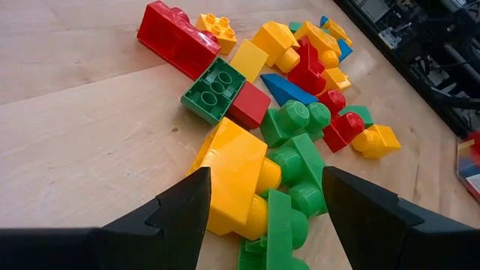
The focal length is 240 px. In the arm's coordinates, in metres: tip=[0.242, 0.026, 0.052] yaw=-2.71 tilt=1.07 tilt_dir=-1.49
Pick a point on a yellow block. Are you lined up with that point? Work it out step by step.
Yellow block: at (233, 176)
Where the gripper would land if lowered straight down: (224, 204)
Offset right in the picture: about 0.005 m
Offset up in the picture: about 0.018 m
Picture right, in the arm's axes = (cos(yaw), sin(yaw)) = (cos(-2.71), sin(-2.71)) = (-0.908, -0.418)
Picture up, in the arm's axes = (-sin(yaw), cos(yaw)) = (0.418, -0.908)
Move = offset right * picture right + offset up * picture up = 0.005 * (-0.908, -0.418) + 0.018 * (0.418, -0.908) = (0.003, -0.018) m
New position = tip + move = (0.242, 0.026) + (0.003, -0.018) = (0.245, 0.008) m
Length of the move = sqrt(0.003^2 + (-0.018)^2) = 0.018 m
Lined up (within 0.02 m)? 0.018 < 0.02, so yes
